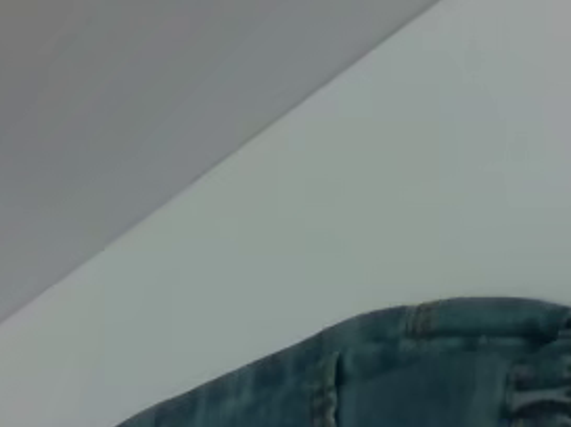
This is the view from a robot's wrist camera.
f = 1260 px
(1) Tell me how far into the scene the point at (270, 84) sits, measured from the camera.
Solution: It's about 0.485 metres away.
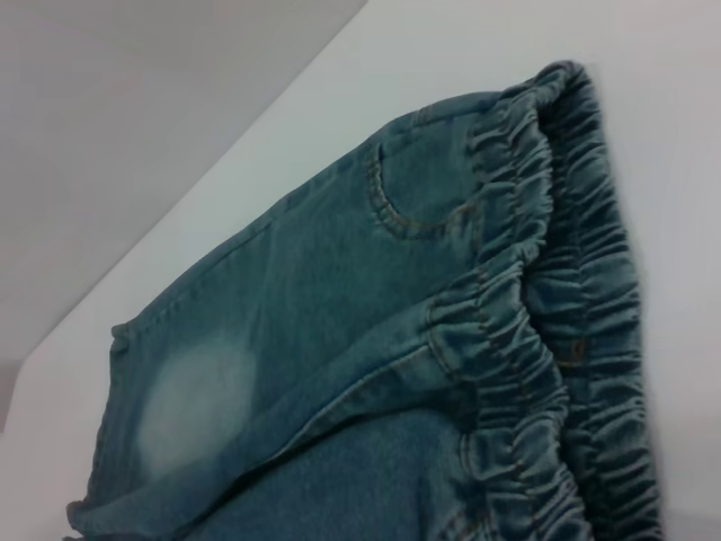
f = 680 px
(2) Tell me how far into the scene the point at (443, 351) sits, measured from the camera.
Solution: It's about 0.251 metres away.
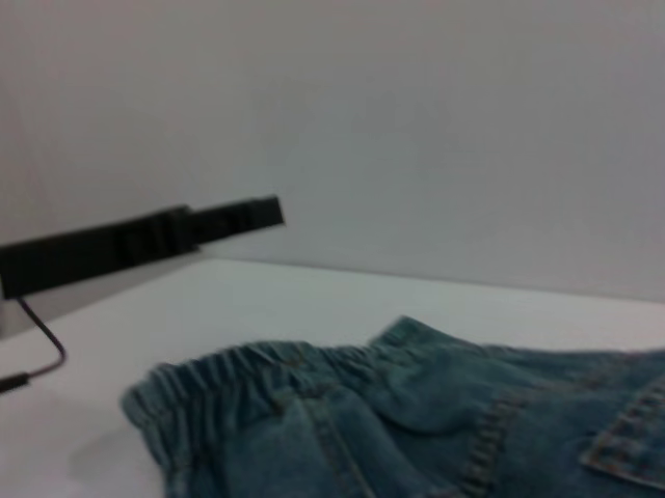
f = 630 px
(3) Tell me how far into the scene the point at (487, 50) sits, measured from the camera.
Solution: It's about 0.393 metres away.
